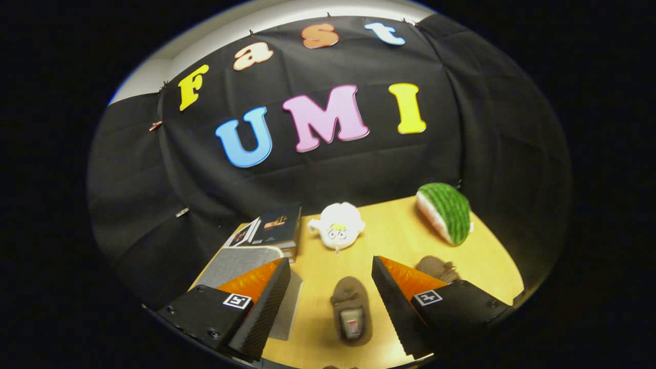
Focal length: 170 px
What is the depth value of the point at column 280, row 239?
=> 47.9 cm
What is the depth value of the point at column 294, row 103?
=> 68.5 cm
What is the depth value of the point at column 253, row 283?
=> 9.4 cm
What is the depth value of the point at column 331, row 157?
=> 81.6 cm
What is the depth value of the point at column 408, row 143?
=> 79.1 cm
